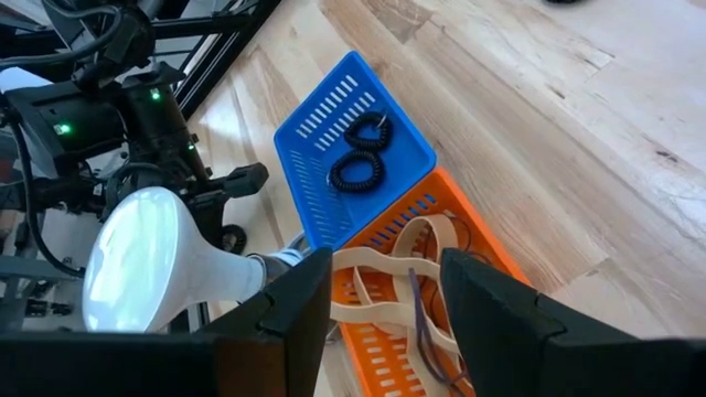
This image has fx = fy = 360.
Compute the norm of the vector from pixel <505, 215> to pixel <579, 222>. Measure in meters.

0.044m

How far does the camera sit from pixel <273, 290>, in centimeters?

7.4cm

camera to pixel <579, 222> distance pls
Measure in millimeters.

219mm

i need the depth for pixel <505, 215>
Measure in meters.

0.248m

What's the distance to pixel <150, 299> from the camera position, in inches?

7.1in

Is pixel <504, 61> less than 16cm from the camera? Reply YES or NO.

NO

